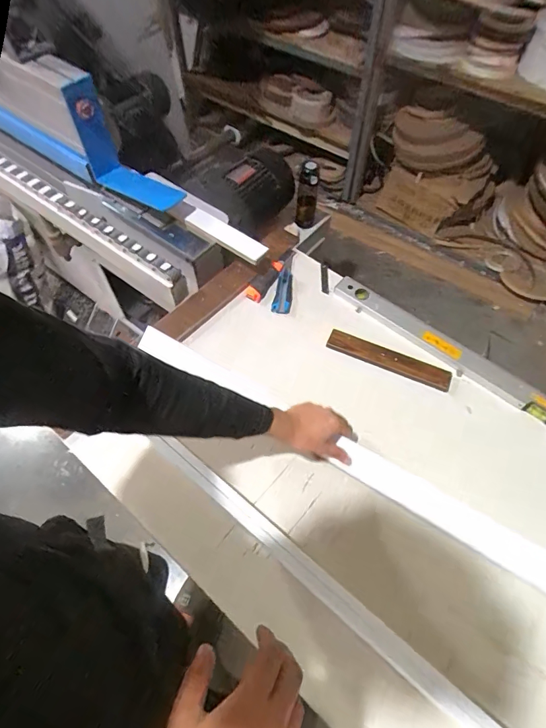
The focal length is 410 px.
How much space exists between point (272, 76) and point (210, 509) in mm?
2446

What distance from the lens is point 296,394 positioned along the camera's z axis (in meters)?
0.898

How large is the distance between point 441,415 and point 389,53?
226.4cm

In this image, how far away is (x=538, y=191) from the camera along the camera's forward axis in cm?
207.3

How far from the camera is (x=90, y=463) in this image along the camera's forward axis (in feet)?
2.480

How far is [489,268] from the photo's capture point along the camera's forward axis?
2.132m

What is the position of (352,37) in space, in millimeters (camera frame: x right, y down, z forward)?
(434, -1769, 2167)

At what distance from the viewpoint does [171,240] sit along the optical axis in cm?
100.0

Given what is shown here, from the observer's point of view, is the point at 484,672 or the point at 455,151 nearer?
the point at 484,672

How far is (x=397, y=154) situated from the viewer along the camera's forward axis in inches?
86.38

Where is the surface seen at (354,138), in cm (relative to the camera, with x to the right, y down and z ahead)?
(45.0, -124.7, 222.0)

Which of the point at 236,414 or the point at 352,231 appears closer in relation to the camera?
the point at 236,414

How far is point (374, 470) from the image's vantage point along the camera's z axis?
716 mm

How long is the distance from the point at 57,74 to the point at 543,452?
129.0 centimetres

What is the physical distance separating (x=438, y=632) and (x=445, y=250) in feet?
6.713

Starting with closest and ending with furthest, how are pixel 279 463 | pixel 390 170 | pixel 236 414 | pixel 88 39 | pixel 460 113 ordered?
1. pixel 236 414
2. pixel 279 463
3. pixel 88 39
4. pixel 460 113
5. pixel 390 170

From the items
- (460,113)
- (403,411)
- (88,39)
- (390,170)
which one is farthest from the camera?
(390,170)

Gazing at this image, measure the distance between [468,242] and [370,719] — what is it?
2.150 m

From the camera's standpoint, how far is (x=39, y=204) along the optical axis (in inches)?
43.79

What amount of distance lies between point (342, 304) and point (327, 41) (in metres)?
2.099

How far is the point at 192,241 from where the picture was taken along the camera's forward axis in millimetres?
1004

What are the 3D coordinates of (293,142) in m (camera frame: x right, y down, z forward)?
(0.126, -1.359, 2.468)

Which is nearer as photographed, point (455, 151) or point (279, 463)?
point (279, 463)
